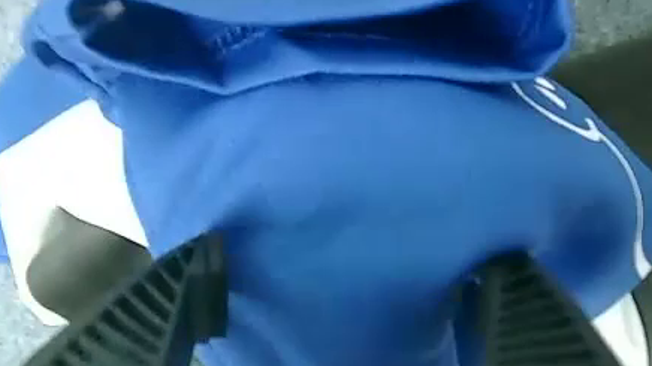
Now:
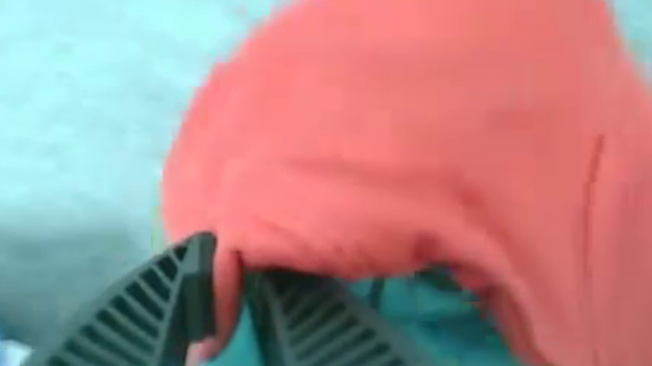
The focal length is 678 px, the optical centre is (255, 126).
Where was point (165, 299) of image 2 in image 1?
on the gripper
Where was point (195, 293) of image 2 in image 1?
on the gripper
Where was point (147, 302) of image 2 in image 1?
on the gripper
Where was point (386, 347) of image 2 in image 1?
on the gripper
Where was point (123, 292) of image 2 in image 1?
on the gripper
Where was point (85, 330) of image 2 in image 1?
on the gripper
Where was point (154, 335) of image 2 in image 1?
on the gripper
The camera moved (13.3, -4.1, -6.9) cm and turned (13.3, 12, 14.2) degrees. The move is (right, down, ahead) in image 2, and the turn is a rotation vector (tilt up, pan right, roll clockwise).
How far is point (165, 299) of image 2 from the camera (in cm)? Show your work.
Same point in image 1: it moves with the camera, so can't triangulate
Depth by eye: about 11.5 cm
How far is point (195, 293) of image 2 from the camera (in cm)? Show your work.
Same point in image 1: it moves with the camera, so can't triangulate
Depth by eye: about 11.6 cm
